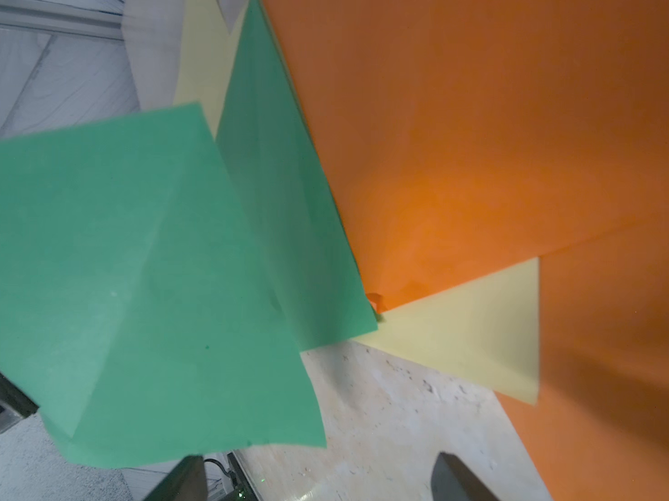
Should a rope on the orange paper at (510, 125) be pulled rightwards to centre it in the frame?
no
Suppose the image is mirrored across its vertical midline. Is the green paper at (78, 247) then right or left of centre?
right
